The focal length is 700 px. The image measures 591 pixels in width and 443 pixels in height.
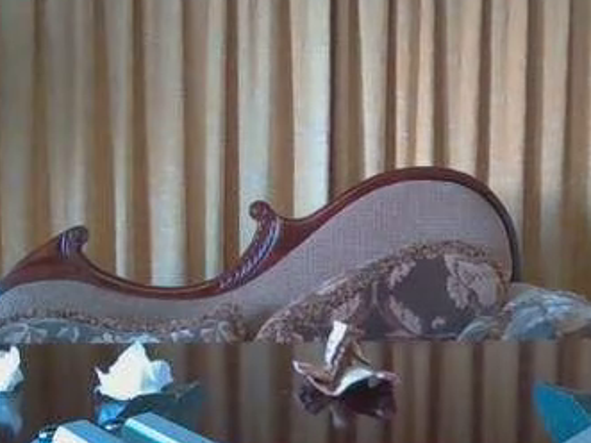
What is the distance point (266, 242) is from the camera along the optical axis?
2.19 m

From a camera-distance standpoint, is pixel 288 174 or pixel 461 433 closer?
pixel 461 433

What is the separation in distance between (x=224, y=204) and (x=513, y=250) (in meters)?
1.11

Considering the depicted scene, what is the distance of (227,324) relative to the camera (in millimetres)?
1978

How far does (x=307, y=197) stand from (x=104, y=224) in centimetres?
78.5

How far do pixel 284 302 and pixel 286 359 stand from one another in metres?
1.22

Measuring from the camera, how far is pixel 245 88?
2684 mm

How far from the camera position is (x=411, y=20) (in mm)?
2715

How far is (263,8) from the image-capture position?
8.708ft

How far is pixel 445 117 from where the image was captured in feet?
8.99

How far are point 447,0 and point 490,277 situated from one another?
1297mm

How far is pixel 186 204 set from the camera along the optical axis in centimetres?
269.7

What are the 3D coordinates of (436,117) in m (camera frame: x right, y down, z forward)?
(0.558, -0.412, 2.736)

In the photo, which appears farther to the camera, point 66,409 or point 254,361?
point 254,361

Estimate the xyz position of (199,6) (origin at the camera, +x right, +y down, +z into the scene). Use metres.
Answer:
(-0.359, -0.810, 2.667)

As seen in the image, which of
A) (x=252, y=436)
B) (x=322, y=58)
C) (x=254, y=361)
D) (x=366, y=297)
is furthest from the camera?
(x=322, y=58)

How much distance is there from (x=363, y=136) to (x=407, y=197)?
632mm

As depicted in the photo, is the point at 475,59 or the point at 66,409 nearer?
the point at 66,409

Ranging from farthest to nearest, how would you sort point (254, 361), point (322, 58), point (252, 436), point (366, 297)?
1. point (322, 58)
2. point (366, 297)
3. point (254, 361)
4. point (252, 436)

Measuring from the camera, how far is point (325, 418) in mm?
678

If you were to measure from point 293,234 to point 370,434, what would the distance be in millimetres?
1576

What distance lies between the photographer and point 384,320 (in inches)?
74.36

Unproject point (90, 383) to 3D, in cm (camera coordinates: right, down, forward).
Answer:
(-23.1, 18.3, 79.8)
